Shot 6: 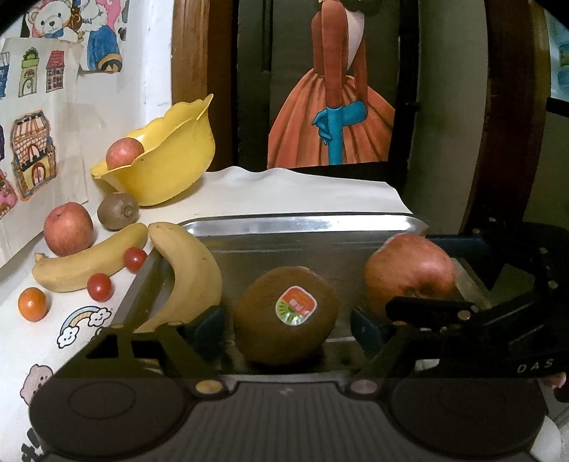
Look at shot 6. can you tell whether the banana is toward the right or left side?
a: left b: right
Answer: a
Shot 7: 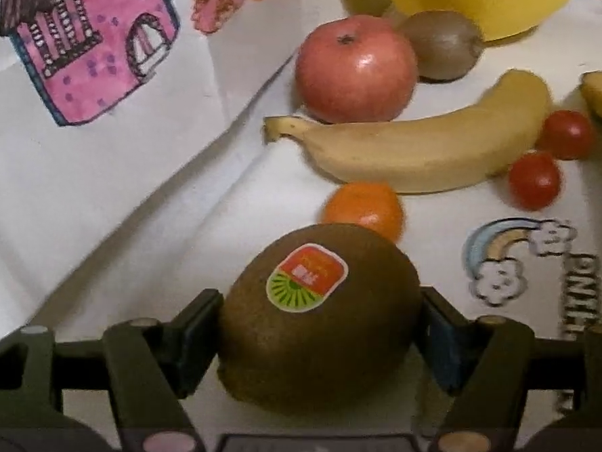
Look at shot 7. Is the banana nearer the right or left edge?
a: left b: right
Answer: b
